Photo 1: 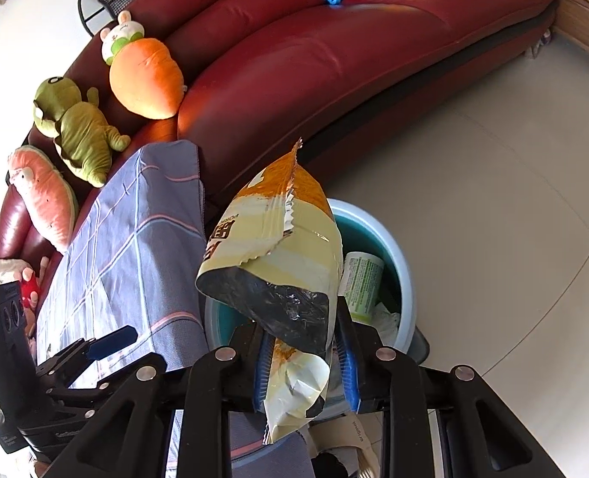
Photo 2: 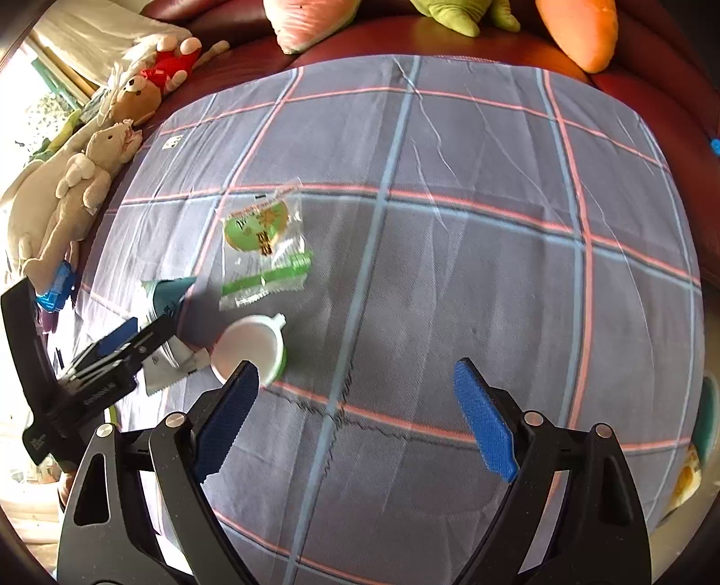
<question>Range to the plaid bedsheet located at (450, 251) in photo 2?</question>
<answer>approximately 18.7 centimetres</answer>
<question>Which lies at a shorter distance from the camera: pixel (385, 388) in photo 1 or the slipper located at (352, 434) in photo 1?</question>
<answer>pixel (385, 388) in photo 1</answer>
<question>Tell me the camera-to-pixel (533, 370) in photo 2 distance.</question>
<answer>approximately 15.2 centimetres</answer>
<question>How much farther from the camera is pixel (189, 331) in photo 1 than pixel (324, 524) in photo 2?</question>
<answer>8.9 centimetres</answer>
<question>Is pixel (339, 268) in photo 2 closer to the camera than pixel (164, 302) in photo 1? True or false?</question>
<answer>true</answer>
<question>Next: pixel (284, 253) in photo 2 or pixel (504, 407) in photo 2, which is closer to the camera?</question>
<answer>pixel (504, 407) in photo 2</answer>
